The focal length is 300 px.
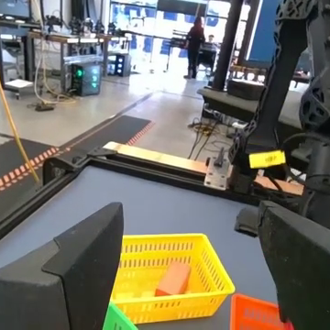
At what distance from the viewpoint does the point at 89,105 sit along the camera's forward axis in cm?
421.2

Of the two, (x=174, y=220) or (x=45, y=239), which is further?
(x=174, y=220)

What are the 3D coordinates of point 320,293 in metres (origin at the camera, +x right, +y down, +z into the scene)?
(0.036, 0.030, 0.069)

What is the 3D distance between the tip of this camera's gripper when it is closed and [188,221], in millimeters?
478

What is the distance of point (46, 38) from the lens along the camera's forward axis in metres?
4.24

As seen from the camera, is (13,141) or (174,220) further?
(13,141)

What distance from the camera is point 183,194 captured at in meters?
0.67

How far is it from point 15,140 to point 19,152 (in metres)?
0.29

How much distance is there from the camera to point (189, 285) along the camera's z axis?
1.409 feet

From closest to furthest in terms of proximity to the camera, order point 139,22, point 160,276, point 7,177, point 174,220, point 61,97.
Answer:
1. point 160,276
2. point 174,220
3. point 7,177
4. point 61,97
5. point 139,22

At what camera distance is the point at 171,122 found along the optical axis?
13.051ft

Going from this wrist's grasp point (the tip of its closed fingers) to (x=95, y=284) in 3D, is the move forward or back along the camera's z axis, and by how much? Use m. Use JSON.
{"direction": "back", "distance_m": 0.031}

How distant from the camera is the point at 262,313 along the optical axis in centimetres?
35.0

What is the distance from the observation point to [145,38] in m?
5.08

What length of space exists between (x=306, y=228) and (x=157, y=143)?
3.16 metres

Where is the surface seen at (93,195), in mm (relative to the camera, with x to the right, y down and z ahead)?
(-147, 63, 611)

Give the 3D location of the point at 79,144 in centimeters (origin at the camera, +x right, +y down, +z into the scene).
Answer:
(-85.0, -20.4, 292.9)

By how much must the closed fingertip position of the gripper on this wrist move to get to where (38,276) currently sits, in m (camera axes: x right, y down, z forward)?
(-0.034, 0.002, -0.052)

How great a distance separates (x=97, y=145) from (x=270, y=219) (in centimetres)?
298.7

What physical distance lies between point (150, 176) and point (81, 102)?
3852 millimetres

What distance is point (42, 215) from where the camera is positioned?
1.737ft

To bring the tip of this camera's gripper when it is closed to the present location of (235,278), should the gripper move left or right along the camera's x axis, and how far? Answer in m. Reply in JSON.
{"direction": "right", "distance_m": 0.100}

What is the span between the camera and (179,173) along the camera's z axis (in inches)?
29.29

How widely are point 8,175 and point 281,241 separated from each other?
8.039ft

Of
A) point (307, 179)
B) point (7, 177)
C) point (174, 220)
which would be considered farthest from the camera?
point (7, 177)

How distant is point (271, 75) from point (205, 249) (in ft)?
1.16
